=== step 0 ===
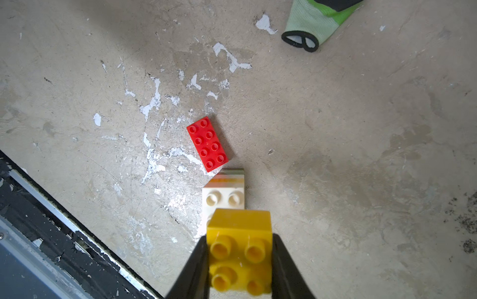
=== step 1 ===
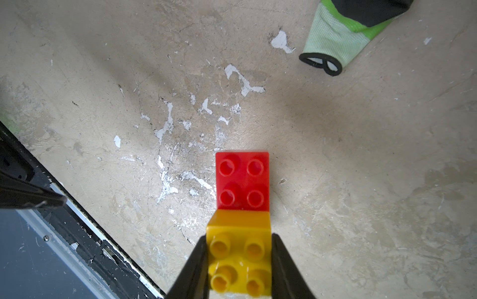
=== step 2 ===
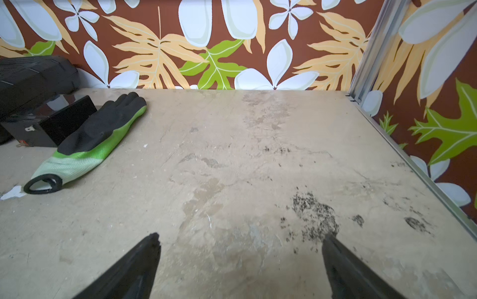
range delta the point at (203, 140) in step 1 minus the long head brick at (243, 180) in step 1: 14 cm
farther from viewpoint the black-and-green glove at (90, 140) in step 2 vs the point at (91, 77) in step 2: the point at (91, 77) in step 2
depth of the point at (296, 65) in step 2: 45 cm
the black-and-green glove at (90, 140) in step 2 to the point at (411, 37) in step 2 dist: 62 cm
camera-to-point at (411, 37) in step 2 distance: 33 cm
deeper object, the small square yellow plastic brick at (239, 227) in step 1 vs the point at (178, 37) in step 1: the point at (178, 37) in step 1
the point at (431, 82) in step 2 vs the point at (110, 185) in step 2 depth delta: 7 cm
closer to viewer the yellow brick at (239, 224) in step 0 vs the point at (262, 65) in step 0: the yellow brick at (239, 224) in step 0
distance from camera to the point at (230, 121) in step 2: 34 cm
